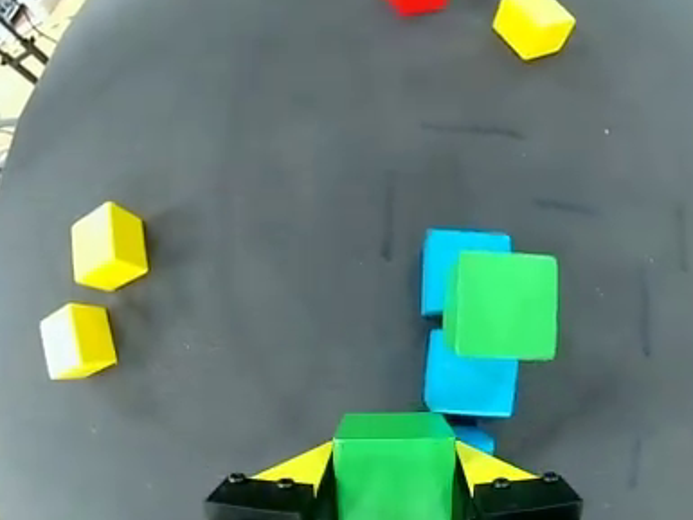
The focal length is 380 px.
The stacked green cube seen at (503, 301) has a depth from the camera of 9.9 centimetres.
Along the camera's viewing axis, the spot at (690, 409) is 12.8 centimetres out.
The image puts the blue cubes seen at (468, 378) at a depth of 12.3 centimetres.
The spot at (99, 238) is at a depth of 15.2 centimetres.
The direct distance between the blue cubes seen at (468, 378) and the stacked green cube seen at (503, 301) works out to 3.9 centimetres.
